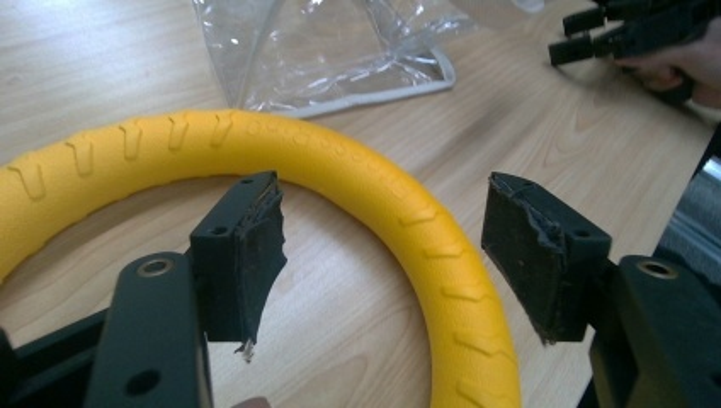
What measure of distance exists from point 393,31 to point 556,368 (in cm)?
32.7

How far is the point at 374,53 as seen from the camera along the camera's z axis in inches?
13.69

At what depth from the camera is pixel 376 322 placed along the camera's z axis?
21.1 cm

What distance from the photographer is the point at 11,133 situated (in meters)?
0.231

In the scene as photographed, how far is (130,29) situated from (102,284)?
0.226 m

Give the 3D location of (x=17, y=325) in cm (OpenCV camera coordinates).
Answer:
(-16.5, 5.8, 17.6)

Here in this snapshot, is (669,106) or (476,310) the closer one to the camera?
(476,310)

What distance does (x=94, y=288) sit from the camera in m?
0.192

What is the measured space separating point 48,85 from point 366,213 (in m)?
0.242

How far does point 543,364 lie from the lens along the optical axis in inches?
8.49

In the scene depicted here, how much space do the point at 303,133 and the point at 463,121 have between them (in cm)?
15.7

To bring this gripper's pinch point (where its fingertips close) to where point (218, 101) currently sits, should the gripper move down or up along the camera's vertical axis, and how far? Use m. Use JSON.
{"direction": "up", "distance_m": 0.074}

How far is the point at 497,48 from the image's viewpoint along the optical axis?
400 mm

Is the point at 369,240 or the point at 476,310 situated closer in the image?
the point at 476,310

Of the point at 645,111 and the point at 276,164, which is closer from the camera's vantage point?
the point at 276,164

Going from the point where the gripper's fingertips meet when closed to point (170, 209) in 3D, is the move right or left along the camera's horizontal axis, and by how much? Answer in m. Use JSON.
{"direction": "left", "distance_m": 0.120}

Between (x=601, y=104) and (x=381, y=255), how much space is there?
0.309 m

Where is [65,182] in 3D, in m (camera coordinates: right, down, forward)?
(-0.152, -0.011, 0.189)

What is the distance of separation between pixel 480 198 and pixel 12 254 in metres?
0.279

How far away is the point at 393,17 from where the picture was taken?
0.390 metres

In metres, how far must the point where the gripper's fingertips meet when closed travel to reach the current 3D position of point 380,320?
0.126

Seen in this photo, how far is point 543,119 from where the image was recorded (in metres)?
0.346

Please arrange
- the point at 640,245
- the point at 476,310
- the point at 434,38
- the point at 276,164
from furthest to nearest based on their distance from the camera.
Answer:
the point at 434,38 > the point at 640,245 > the point at 276,164 > the point at 476,310

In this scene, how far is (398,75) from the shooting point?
1.101ft

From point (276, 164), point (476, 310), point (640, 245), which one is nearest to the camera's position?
point (476, 310)

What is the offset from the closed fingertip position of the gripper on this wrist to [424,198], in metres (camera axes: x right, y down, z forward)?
(0.032, 0.001, 0.108)

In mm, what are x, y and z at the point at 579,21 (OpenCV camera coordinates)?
(259, -217, 434)
